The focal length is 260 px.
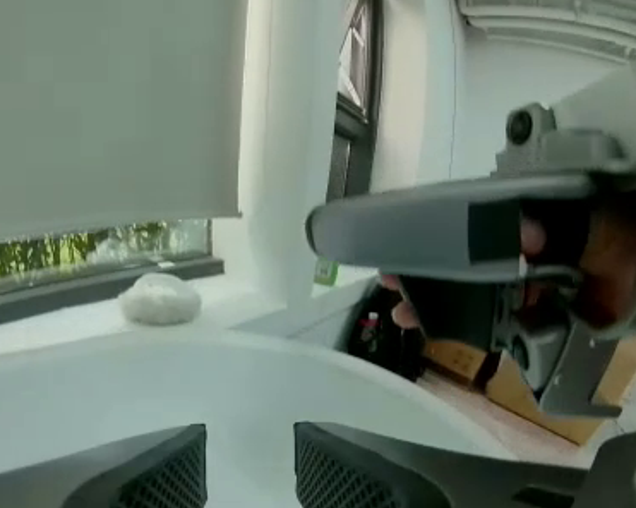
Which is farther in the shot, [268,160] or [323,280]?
[323,280]

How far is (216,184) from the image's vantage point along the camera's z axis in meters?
0.551

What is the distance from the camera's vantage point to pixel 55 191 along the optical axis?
0.931 feet

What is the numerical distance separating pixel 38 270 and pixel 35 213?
0.234 m

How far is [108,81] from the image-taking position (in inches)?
12.81

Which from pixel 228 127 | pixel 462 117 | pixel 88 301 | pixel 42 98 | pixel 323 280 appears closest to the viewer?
pixel 42 98

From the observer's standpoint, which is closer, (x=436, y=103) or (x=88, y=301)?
(x=88, y=301)

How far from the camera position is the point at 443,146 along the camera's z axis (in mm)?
1439

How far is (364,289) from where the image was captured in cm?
92.6

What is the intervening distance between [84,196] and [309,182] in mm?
427

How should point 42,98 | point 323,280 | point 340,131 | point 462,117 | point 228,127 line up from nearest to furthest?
point 42,98 → point 228,127 → point 323,280 → point 340,131 → point 462,117

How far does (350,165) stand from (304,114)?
80.9 centimetres

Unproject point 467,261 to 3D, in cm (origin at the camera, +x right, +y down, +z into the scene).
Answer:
(4.4, 0.1, 7.5)

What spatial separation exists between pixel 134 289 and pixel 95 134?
28.8cm

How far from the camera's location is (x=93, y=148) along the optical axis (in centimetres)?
32.7

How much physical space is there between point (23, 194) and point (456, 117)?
6.829 feet

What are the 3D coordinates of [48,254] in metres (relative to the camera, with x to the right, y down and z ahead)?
(-0.593, -0.027, 0.389)

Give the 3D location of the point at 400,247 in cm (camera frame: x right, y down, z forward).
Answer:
(2.6, -0.2, 8.6)

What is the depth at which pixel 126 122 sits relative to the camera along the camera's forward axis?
1.203 ft

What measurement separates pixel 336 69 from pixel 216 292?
580 mm

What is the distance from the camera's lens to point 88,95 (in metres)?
0.302

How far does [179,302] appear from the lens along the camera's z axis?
1.364ft
